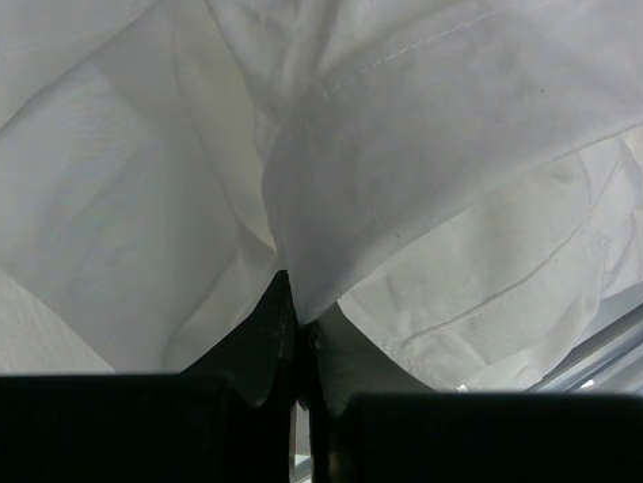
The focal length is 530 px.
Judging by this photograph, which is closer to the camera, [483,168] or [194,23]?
[483,168]

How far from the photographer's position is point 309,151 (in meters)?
0.110

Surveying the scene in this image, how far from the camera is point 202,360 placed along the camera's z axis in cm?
8.7

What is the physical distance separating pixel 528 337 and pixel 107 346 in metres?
0.172

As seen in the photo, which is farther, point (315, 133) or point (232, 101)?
point (232, 101)

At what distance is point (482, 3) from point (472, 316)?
107 mm

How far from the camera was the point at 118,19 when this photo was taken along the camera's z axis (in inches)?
8.77

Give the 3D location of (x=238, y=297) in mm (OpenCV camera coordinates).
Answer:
(-38, 25, 239)

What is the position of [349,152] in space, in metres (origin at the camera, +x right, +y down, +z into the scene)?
(0.005, -0.018, 0.104)

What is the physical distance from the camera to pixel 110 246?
8.76 inches

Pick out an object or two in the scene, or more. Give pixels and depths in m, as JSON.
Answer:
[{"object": "white cloth", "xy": [465, 121], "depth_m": 0.100}]

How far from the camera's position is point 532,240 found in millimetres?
175

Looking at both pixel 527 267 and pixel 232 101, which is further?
pixel 232 101

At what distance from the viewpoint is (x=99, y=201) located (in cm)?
21.9

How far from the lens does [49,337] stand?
0.226 meters

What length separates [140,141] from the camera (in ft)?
0.731

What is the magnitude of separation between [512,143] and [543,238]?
8.8cm

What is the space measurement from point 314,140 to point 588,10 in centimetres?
6.2
